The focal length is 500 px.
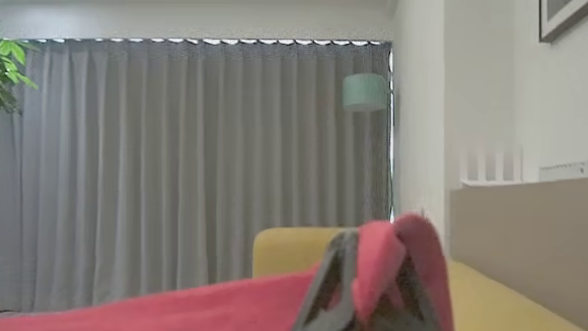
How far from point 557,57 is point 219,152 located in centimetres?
282.8

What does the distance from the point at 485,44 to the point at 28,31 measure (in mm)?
3602

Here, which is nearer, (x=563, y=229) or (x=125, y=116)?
(x=563, y=229)

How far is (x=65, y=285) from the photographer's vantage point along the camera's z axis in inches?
154.97

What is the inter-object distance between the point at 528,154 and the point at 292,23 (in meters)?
2.66

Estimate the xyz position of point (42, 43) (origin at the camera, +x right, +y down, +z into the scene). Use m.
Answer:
(-1.901, -0.920, 4.149)

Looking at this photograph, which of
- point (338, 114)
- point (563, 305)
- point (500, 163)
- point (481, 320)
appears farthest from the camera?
point (338, 114)

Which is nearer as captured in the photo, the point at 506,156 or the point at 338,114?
the point at 506,156

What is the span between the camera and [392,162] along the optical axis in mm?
3731

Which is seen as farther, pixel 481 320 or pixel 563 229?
pixel 563 229

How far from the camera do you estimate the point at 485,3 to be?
188.3 centimetres

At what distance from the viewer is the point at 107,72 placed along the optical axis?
13.390 feet

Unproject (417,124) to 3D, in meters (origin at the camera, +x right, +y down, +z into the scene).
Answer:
(0.630, -0.211, 2.523)

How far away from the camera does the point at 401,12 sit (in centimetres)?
331.2

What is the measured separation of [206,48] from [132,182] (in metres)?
1.17

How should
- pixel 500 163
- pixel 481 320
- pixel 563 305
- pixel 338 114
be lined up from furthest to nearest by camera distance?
pixel 338 114
pixel 500 163
pixel 563 305
pixel 481 320

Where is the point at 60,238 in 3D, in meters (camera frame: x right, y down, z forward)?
(-1.747, 0.557, 3.979)

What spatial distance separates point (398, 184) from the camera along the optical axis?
10.856ft

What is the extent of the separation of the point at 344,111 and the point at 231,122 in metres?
0.86

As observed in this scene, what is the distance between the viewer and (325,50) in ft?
13.00

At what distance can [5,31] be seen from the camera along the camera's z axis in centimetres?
417.5

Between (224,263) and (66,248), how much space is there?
3.908 feet

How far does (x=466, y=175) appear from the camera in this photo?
69.87 inches
